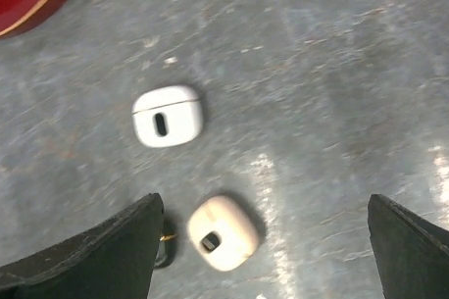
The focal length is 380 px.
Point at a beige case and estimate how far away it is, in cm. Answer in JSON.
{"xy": [218, 220], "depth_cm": 28.1}
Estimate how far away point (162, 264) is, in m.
0.313
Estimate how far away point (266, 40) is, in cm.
28.5
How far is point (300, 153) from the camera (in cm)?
28.3
